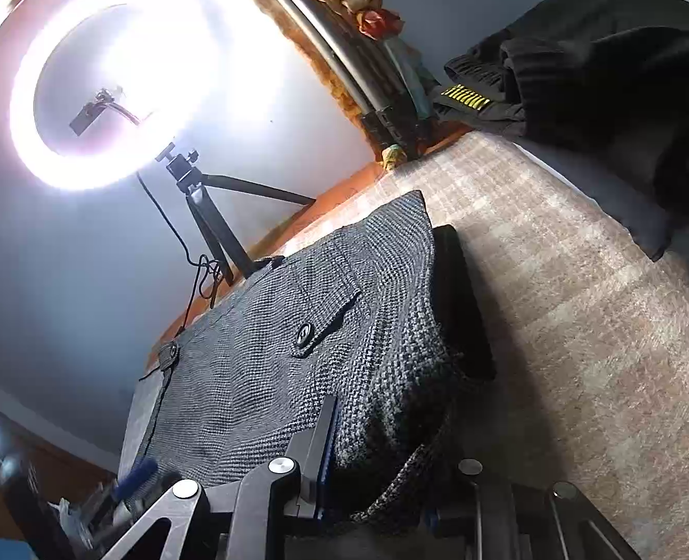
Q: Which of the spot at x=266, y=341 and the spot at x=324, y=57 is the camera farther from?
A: The spot at x=324, y=57.
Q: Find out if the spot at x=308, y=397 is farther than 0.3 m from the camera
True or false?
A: False.
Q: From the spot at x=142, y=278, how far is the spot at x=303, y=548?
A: 0.543 m.
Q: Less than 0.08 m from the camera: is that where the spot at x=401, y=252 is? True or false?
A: False.
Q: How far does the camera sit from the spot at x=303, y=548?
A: 0.134 m.
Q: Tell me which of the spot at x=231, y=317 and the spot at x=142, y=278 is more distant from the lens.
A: The spot at x=142, y=278.
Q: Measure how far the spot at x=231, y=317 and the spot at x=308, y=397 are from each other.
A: 0.180 m.
